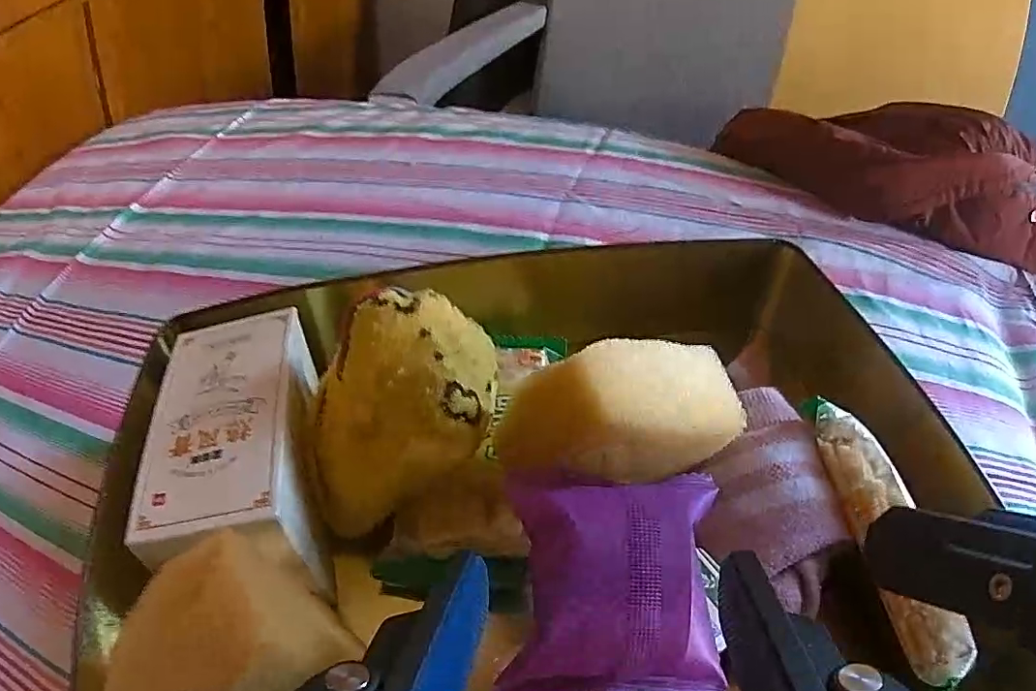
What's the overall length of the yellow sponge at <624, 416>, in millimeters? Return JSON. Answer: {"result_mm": 68}
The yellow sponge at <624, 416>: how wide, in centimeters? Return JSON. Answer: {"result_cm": 3.9}
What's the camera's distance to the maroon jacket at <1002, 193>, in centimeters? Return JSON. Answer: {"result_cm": 33.1}
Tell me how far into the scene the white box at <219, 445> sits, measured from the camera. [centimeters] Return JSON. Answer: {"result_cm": 14.9}
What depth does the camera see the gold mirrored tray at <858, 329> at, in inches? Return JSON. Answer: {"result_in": 8.6}
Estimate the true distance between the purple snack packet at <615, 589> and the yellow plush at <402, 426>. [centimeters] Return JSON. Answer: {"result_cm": 7.5}
